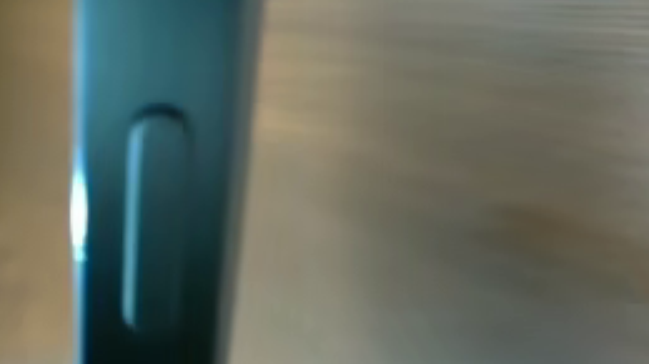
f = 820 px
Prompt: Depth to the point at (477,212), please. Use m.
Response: Approximately 0.272 meters.

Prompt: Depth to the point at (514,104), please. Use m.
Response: Approximately 0.259 meters.

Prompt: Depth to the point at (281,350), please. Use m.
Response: Approximately 0.363 meters.

